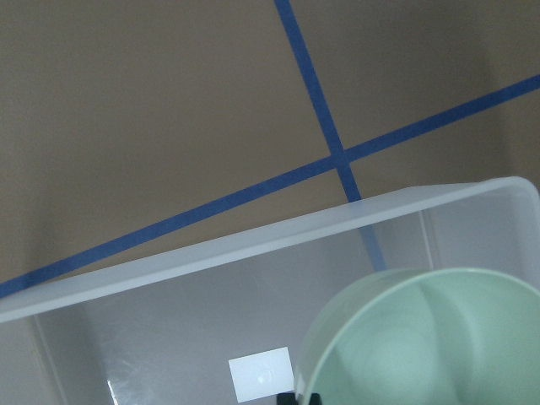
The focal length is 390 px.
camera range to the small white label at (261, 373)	0.294 metres
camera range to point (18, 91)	0.261 metres
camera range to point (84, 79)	0.264 metres
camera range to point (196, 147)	0.275 metres
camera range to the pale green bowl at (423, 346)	0.212 metres
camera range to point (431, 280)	0.207 metres
